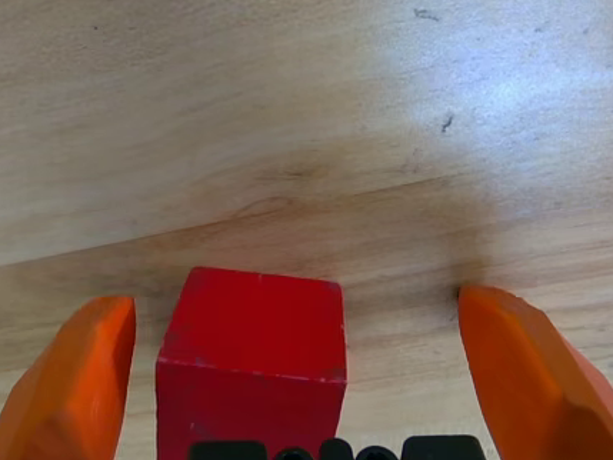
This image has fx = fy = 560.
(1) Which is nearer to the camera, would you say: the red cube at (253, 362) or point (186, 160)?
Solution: red cube at (253, 362)
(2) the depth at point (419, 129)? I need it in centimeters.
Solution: 13.1
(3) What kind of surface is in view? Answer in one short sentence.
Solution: It is a light wooden surface with visible grain.
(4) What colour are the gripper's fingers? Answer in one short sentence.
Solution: The gripper's fingers are orange.
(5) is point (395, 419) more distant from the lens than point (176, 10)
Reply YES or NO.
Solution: YES
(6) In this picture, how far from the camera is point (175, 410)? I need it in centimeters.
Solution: 11.3
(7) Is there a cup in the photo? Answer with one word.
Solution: No
